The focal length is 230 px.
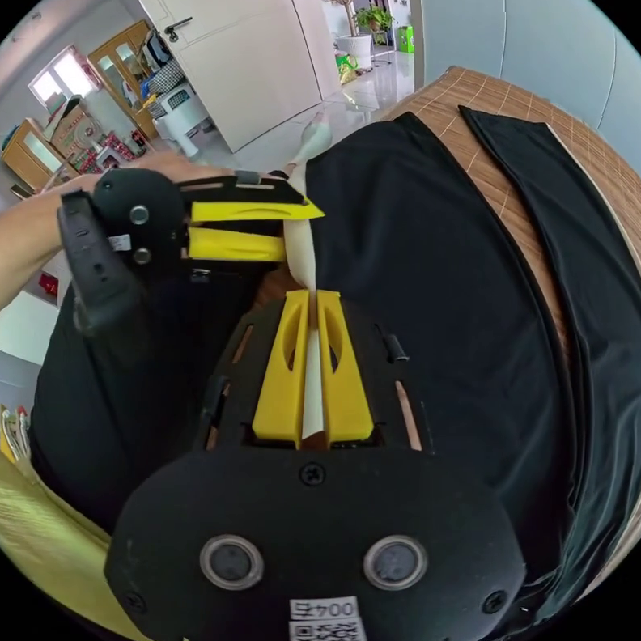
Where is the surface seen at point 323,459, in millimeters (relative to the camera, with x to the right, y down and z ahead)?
(1, 34, 51)

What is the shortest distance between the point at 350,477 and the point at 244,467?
0.026m

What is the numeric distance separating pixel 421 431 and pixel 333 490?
0.107ft

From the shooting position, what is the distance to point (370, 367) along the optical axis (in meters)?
0.079

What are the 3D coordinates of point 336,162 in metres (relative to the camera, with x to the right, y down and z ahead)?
(0.025, -0.241, 0.294)

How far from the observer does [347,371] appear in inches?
3.06

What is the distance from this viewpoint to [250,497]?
0.139 ft

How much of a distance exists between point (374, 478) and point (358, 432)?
0.016 metres

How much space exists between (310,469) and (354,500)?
0.013 meters

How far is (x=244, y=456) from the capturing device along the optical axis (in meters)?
0.050

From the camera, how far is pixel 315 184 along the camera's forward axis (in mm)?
291

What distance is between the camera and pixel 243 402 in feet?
0.222

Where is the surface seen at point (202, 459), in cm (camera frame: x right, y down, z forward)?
(-3.0, 3.6, 4.8)

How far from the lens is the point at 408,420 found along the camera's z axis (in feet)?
0.210

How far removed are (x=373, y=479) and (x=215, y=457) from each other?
39mm

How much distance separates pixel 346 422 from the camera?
2.53 inches

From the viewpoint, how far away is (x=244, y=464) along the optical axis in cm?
4.9
